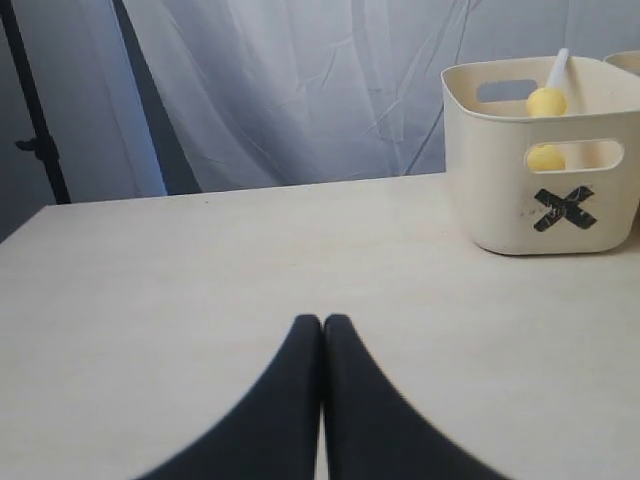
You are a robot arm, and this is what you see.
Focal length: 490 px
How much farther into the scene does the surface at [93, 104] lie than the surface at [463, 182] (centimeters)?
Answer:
~47.9 cm.
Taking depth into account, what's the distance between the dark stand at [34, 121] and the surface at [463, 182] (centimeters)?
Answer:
~63.9 cm.
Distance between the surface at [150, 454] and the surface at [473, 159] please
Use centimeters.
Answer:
~36.7 cm.
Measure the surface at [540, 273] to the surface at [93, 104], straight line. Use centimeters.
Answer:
~88.7 cm.
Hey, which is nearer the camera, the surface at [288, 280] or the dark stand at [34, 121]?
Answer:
The surface at [288, 280].
